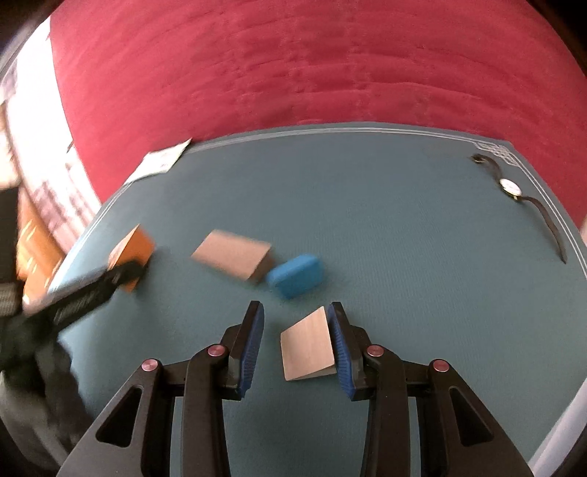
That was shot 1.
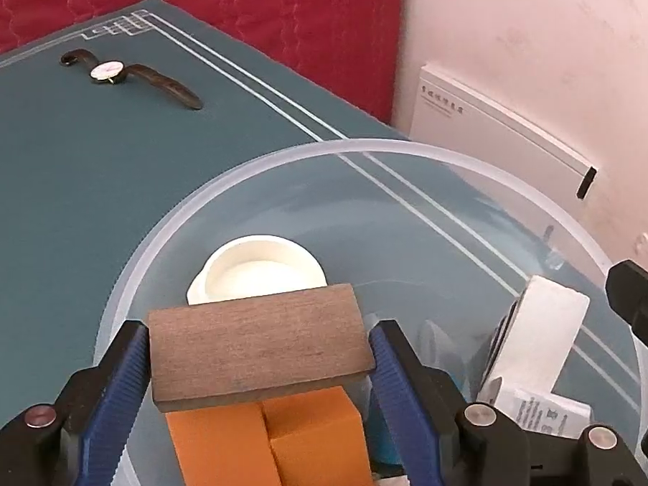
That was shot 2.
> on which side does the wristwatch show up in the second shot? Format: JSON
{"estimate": "left"}
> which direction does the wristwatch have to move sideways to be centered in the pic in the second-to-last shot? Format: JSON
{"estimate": "left"}
